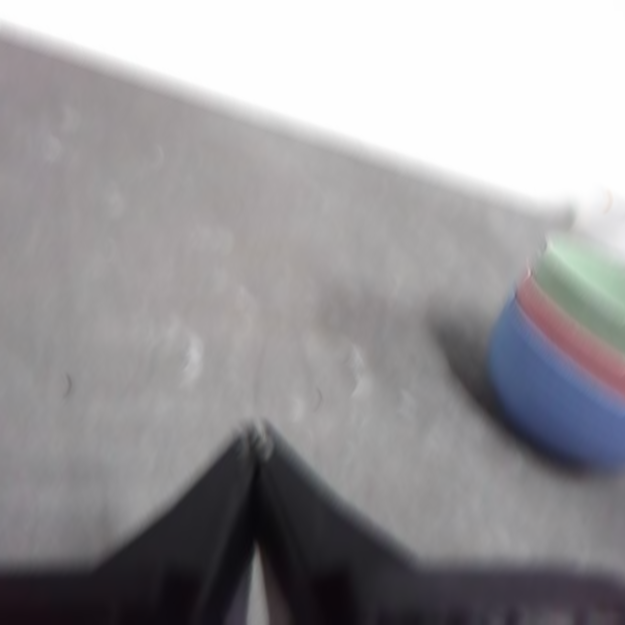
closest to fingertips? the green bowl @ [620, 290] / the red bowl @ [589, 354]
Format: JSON {"value": "red bowl"}
